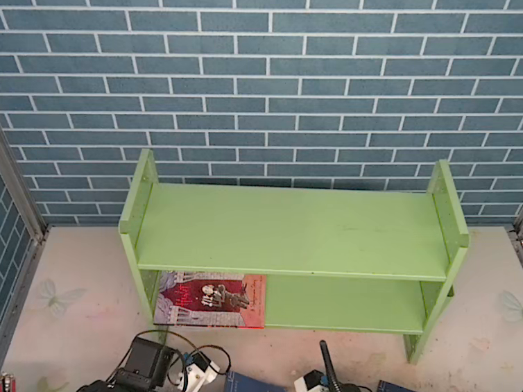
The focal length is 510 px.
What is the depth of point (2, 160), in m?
1.112
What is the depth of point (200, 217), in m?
0.878
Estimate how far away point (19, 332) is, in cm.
107.7
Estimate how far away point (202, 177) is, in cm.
118.2
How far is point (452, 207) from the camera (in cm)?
77.5
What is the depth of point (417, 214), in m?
0.886
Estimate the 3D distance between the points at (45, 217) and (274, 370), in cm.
71.4
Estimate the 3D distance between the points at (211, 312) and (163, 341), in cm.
17.1
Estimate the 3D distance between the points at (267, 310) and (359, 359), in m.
0.224
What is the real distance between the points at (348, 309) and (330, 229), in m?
0.162
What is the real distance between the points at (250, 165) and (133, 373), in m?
0.596
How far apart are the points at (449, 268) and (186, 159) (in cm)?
62.9
